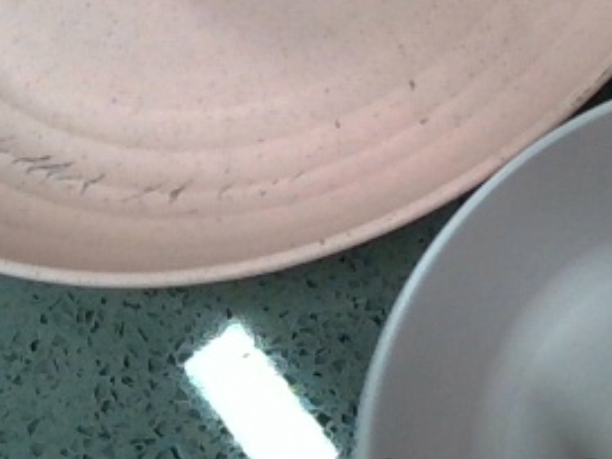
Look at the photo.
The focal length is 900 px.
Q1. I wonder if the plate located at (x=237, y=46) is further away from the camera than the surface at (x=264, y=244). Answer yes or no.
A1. Yes

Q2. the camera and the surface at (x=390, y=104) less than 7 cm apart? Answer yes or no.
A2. No

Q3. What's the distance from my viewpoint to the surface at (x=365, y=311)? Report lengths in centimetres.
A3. 17.8

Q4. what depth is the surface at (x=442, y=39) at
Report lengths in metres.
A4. 0.176

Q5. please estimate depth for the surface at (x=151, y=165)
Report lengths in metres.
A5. 0.184

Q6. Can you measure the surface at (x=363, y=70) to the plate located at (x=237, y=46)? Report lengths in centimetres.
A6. 2.7

